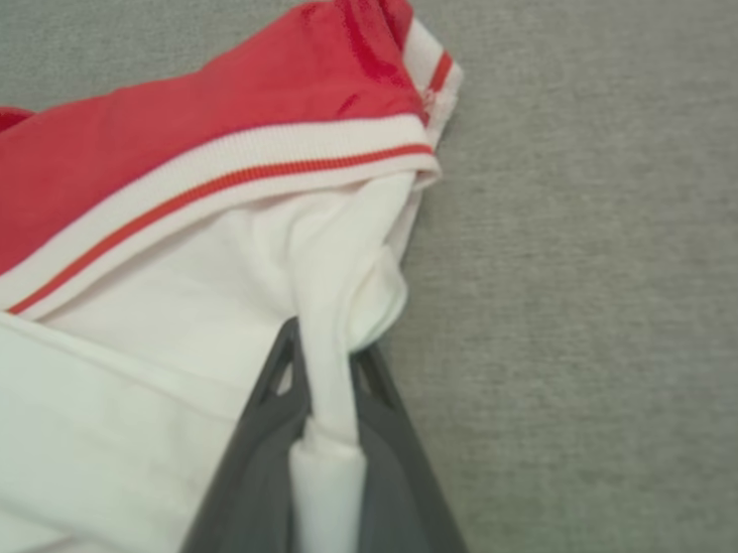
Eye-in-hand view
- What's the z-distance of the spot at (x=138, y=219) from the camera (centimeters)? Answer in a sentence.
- The spot at (x=138, y=219) appears at a camera distance of 11.5cm.
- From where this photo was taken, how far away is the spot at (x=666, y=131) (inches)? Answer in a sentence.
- The z-distance from the camera to the spot at (x=666, y=131) is 5.1in.
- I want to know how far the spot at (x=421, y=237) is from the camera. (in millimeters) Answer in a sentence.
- In this image, the depth of the spot at (x=421, y=237) is roughly 120mm.
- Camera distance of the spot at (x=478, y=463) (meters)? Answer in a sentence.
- The distance from the camera to the spot at (x=478, y=463) is 0.096m.
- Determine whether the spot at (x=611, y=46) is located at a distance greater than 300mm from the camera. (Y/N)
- N
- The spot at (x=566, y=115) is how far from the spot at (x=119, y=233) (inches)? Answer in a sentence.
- The direct distance between the spot at (x=119, y=233) and the spot at (x=566, y=115) works out to 4.6in.
